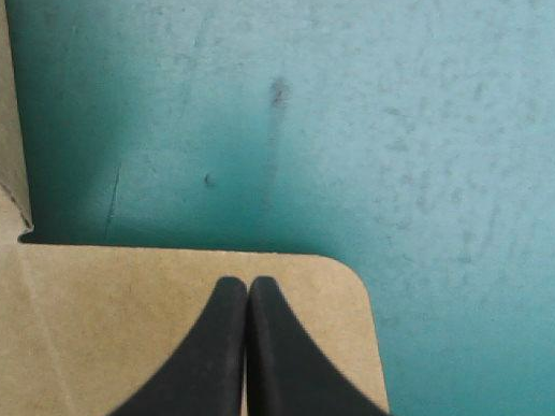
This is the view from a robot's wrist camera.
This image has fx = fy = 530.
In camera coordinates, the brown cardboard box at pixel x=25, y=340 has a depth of 16.5 cm.
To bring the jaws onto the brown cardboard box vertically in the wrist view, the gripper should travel 3.2 cm down.
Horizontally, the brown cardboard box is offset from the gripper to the left.
